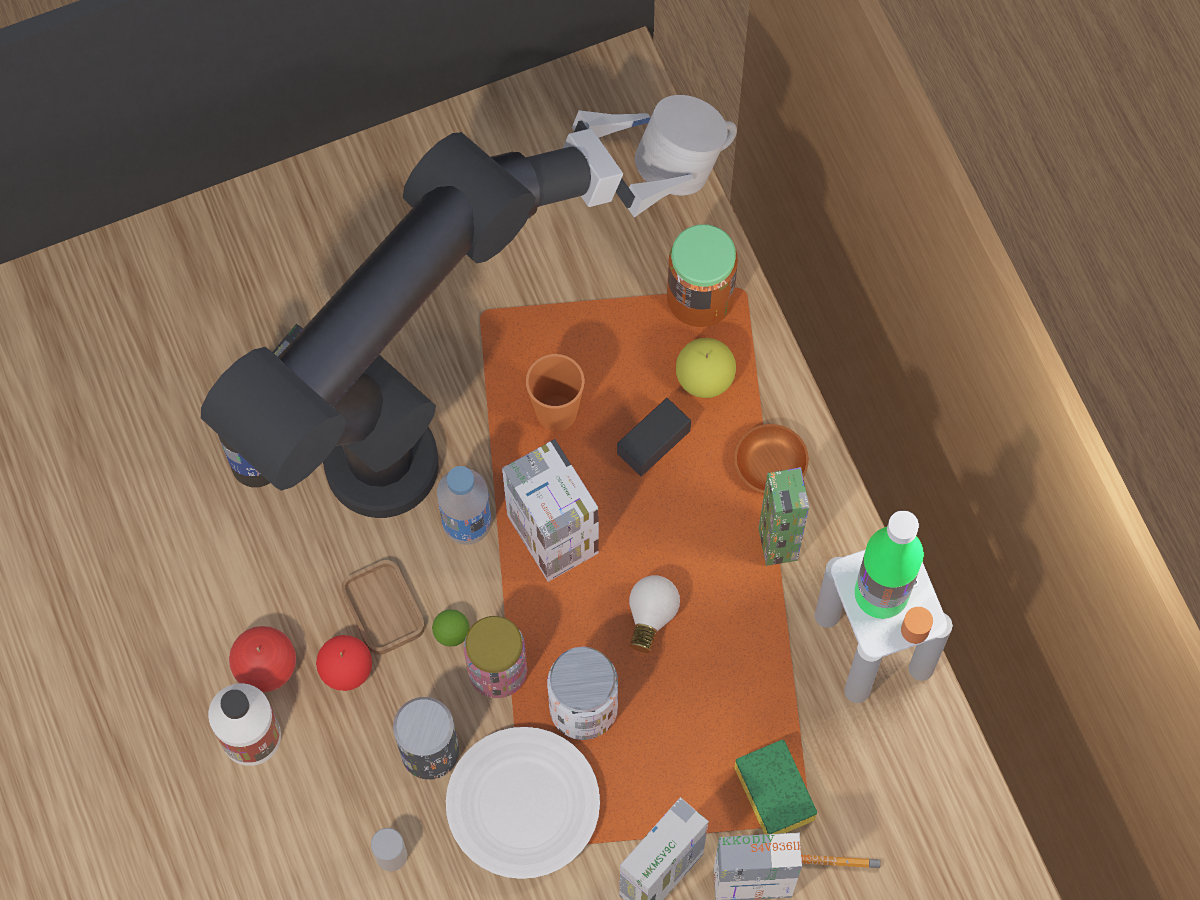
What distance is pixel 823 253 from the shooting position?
3.622 meters

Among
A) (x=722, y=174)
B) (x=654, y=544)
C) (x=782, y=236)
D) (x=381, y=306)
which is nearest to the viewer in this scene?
(x=381, y=306)

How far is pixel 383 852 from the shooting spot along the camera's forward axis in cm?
297.5

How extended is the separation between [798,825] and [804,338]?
106.4cm

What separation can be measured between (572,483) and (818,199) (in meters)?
0.713

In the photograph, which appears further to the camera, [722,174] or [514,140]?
[722,174]

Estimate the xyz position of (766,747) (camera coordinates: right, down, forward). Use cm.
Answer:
(18.6, 33.3, 304.1)

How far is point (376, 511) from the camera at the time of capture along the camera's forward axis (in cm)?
314.9

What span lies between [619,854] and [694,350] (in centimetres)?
59.2

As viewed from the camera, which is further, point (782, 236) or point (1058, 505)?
point (782, 236)

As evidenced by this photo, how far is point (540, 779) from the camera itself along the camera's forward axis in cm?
306.2

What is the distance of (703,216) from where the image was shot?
130.21 inches

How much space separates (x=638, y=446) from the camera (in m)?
3.161

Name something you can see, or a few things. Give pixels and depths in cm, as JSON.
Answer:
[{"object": "cup", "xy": [555, 390], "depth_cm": 321.0}, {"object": "sponge", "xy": [775, 789], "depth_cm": 302.4}]

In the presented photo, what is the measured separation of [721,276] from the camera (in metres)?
3.135

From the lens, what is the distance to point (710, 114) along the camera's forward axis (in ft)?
10.555

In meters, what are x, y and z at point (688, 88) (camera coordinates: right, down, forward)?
(0.142, -0.580, 4.363)

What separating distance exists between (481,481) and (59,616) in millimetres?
518
